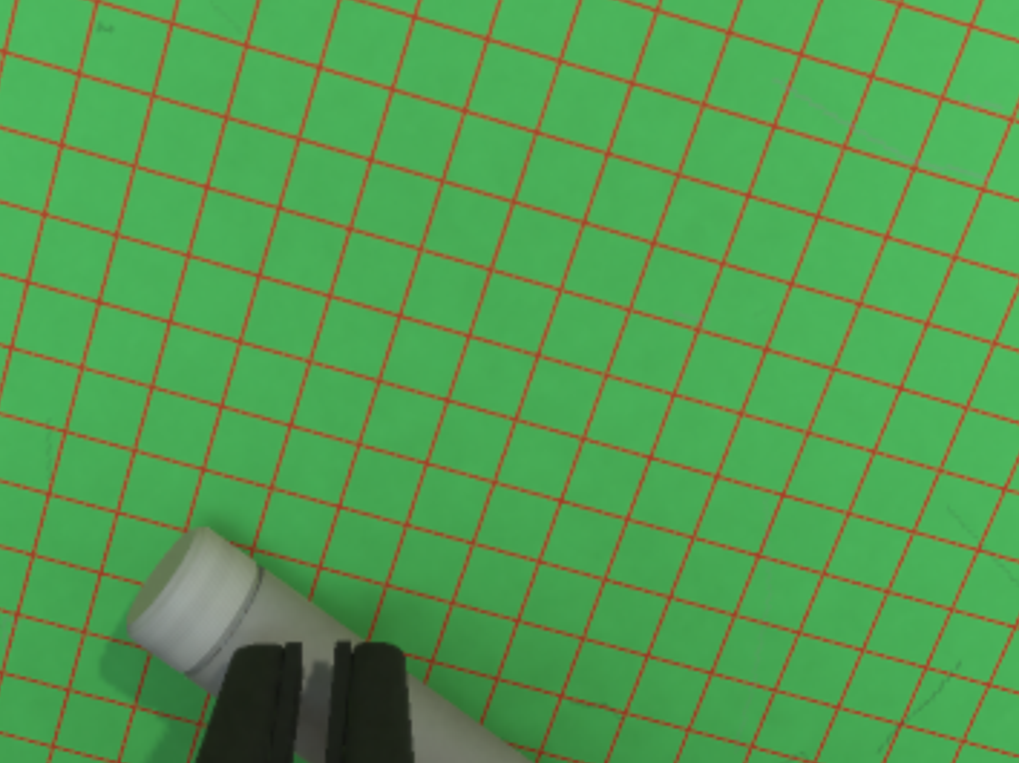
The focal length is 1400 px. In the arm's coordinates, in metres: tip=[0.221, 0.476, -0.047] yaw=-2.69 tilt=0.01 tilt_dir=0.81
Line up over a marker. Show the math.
Marker: pixel (456, 752)
Going straight down, the gripper lands at: (329, 574)
Error right in the picture ~ 0.015 m
Error up in the picture ~ -0.016 m
Picture right, in the arm's axes = (cos(yaw), sin(yaw)) = (cos(-2.69), sin(-2.69)) = (-0.900, -0.436)
Picture up, in the arm's axes = (-sin(yaw), cos(yaw)) = (0.436, -0.900)
Move = error right * picture right + error up * picture up = 0.015 * (-0.900, -0.436) + (-0.016) * (0.436, -0.900) = (-0.020, 0.008) m
New position = tip + move = (0.221, 0.476) + (-0.020, 0.008) = (0.201, 0.484) m
Length of the move = sqrt((-0.020)**2 + 0.008**2) = 0.022 m
Lined up to begin with (within 0.02 m)? 0.022 >= 0.02, so no
